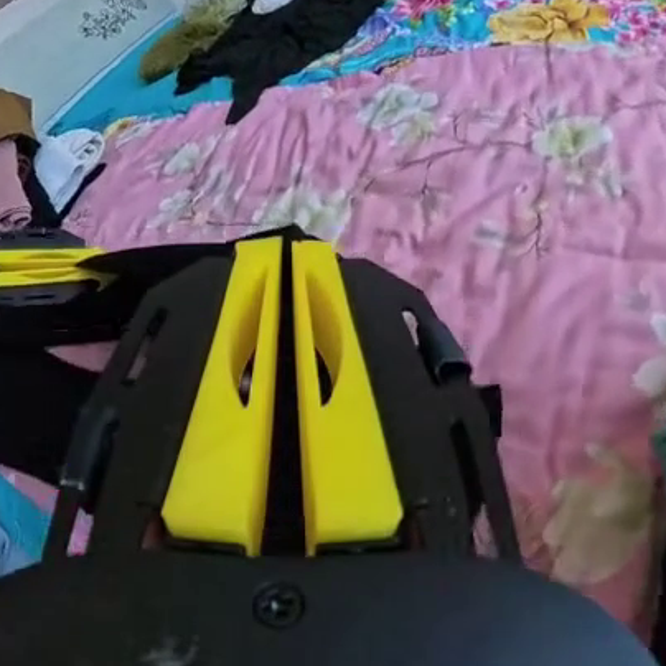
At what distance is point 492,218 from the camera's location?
42.0 centimetres

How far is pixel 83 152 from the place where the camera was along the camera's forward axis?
0.821 m

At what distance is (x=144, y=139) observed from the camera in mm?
847

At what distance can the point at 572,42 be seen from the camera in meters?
0.536

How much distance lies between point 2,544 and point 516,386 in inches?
26.21

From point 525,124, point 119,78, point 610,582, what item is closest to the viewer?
point 610,582

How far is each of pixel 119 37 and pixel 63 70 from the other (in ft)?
0.991

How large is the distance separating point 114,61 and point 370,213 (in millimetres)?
1510

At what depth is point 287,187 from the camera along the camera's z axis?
1.898ft

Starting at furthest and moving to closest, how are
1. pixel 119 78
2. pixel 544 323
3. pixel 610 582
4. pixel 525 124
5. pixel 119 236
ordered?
pixel 119 78, pixel 119 236, pixel 525 124, pixel 544 323, pixel 610 582

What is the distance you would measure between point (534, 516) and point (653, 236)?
0.832ft

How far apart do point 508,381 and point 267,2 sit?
1236mm

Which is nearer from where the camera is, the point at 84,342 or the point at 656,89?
the point at 656,89

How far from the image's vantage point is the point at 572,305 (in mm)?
345

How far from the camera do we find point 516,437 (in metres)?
0.309

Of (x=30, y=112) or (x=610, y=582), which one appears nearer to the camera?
(x=610, y=582)

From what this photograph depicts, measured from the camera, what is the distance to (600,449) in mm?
283

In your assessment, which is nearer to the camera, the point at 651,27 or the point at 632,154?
the point at 632,154

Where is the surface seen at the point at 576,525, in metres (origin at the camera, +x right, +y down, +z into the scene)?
(0.154, 0.125, 0.266)

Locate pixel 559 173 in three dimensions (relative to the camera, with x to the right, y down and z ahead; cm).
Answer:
(23.1, -14.8, 41.8)

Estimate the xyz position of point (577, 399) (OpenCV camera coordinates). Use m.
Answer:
(0.172, 0.052, 0.306)

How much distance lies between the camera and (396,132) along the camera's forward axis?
537 mm

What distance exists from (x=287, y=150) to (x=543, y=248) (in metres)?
0.386
